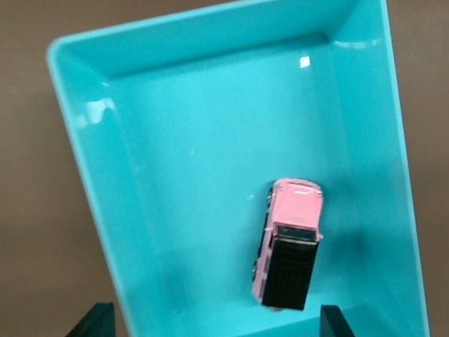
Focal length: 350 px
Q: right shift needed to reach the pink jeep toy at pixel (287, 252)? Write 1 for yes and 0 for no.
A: 1
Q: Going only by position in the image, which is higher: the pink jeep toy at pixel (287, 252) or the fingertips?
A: The pink jeep toy at pixel (287, 252).
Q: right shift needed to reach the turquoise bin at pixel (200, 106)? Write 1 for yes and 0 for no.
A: 0
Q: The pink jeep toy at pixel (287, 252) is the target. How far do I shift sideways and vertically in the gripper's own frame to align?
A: 5.3 centimetres right / 2.1 centimetres down.
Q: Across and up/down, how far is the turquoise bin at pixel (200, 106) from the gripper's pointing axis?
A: 3.0 centimetres left / 11.5 centimetres up.
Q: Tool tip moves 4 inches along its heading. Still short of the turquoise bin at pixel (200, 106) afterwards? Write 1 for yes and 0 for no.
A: 1
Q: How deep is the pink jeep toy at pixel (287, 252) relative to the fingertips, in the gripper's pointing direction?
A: Approx. 16.1 centimetres.
